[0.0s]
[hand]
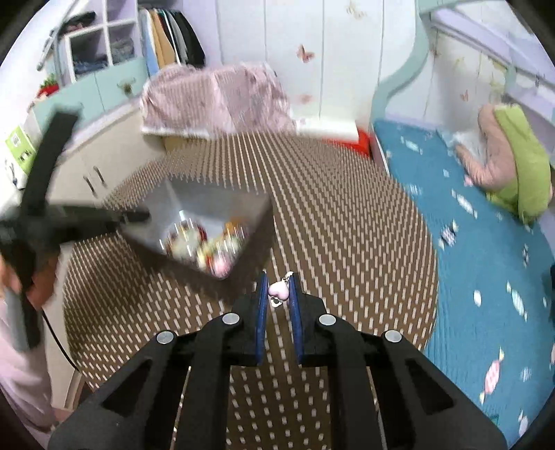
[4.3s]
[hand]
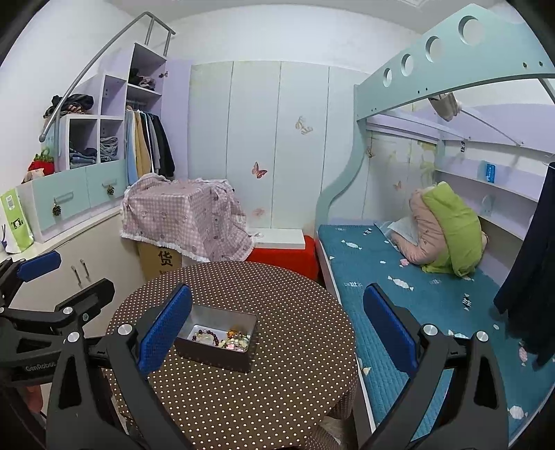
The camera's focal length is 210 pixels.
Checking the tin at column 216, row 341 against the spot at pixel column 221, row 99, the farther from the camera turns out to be the spot at pixel column 221, row 99.
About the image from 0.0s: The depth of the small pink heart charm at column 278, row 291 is 12.4 cm.
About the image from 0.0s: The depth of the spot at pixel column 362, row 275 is 20.5 cm.
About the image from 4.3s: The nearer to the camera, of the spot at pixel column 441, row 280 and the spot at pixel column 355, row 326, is the spot at pixel column 355, row 326.
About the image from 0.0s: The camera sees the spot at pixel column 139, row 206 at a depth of 20.6 cm.
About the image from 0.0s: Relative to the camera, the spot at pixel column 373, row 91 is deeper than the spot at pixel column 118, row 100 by 42.5 cm.
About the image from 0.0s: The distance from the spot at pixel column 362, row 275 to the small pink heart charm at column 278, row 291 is 12.0 cm.
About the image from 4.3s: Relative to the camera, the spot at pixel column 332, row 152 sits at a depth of 163.0 cm.
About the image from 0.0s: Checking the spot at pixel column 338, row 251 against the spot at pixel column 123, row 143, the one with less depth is the spot at pixel column 338, row 251.
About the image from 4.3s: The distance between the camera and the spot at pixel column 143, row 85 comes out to 115.3 cm.
